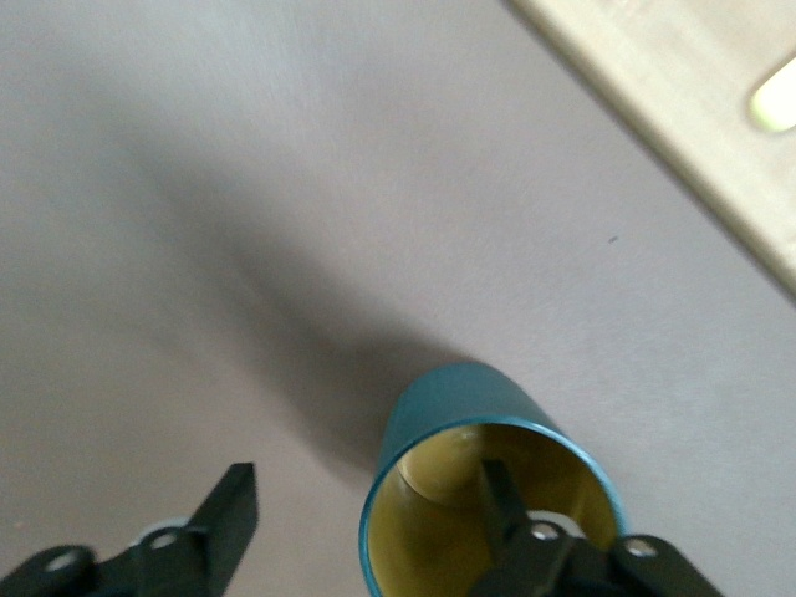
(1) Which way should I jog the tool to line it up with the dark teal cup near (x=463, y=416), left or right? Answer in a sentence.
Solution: With respect to the fingers, the dark teal cup near (x=463, y=416) is located on the right.
